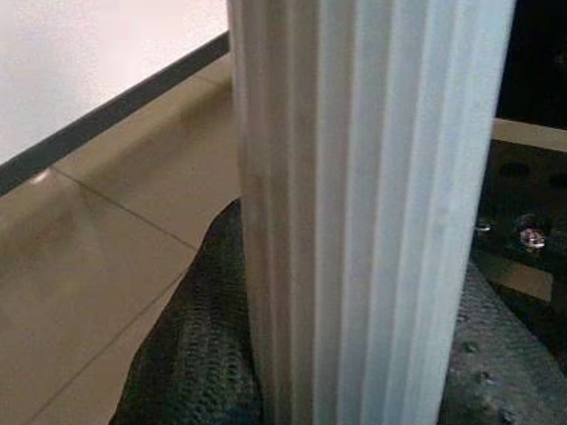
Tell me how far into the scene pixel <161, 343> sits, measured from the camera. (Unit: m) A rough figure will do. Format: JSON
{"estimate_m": 0.06}

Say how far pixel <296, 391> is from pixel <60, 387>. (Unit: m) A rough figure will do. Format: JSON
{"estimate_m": 0.96}

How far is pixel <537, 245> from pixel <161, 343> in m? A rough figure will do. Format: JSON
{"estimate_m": 0.08}

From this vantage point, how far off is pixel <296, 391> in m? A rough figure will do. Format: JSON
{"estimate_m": 0.06}

